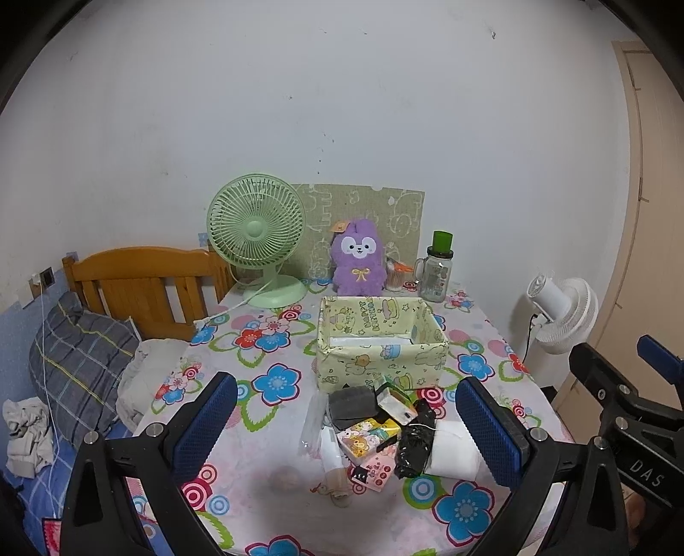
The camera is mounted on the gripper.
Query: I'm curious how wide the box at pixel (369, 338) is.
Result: The box at pixel (369, 338) is approximately 19.4 centimetres in width.
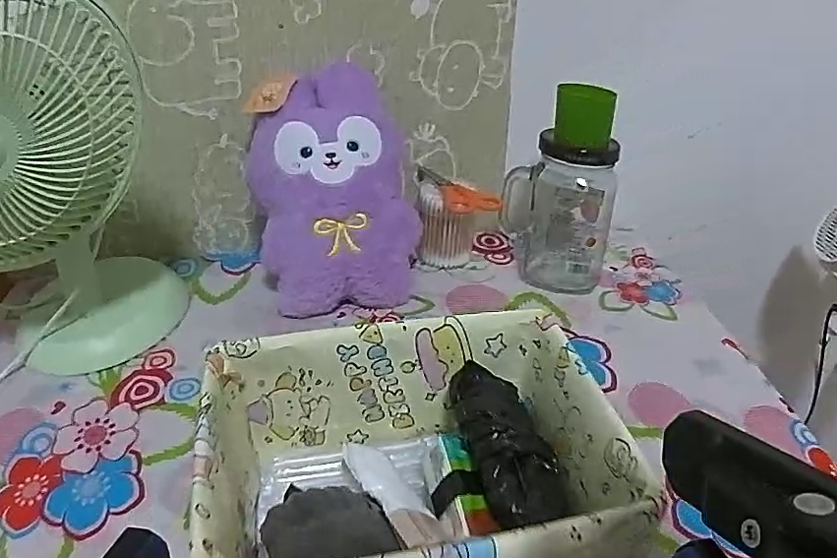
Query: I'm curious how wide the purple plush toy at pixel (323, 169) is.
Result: The purple plush toy at pixel (323, 169) is approximately 12.5 centimetres in width.
